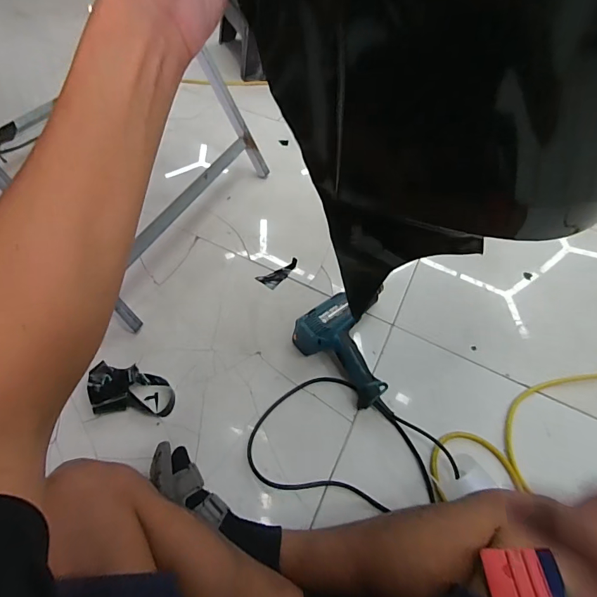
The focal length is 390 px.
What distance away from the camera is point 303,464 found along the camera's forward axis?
66.8 centimetres

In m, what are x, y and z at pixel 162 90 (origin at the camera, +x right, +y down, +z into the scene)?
(-0.075, -0.114, 0.204)

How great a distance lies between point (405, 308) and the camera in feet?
2.858

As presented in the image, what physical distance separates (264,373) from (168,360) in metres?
0.182

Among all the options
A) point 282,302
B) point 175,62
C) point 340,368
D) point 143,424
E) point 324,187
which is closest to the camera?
point 175,62

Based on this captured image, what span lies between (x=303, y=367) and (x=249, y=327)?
0.139m

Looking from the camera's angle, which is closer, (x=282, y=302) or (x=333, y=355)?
(x=333, y=355)

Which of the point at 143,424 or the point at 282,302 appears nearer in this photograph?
the point at 143,424

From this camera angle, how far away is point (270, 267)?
90.0 cm

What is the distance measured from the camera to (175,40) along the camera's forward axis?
0.641 feet

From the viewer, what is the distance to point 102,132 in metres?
0.182

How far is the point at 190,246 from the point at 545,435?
0.821 m

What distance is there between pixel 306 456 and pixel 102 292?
1.805 feet

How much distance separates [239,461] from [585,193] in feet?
1.897

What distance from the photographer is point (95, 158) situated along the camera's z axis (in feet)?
0.603

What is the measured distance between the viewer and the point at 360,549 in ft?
1.716

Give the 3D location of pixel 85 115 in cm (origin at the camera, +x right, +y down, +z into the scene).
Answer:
(-10.3, -8.8, 17.8)

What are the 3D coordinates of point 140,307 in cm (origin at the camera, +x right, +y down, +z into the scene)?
(-32.7, 1.7, 79.0)

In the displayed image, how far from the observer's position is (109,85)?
0.178m

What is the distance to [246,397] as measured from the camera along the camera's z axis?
713mm

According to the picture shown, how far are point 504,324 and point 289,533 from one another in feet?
2.013

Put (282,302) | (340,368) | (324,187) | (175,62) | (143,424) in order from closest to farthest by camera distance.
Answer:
(175,62)
(324,187)
(143,424)
(340,368)
(282,302)
